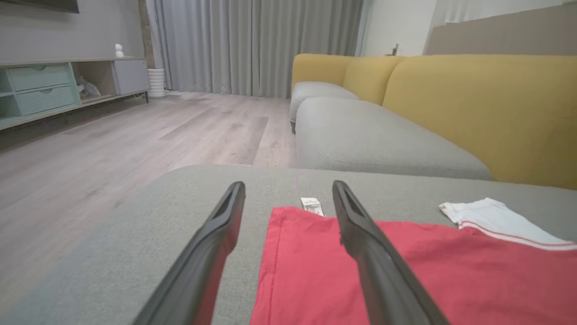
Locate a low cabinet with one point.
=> column 45, row 90
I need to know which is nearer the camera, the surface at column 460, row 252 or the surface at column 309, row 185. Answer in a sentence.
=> Of the surface at column 309, row 185 and the surface at column 460, row 252, the one nearer the lens is the surface at column 460, row 252.
